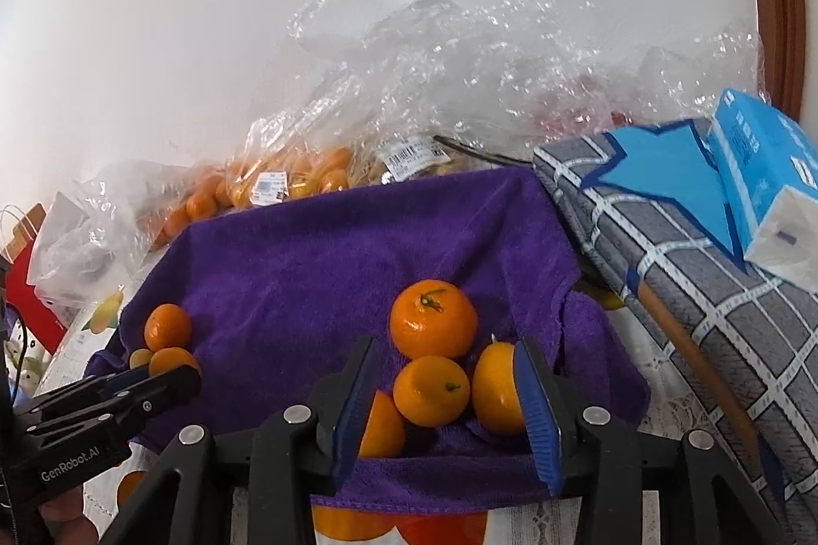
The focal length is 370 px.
check: width of the mandarin at (431, 391) < 1.7 centimeters? True or false?
False.

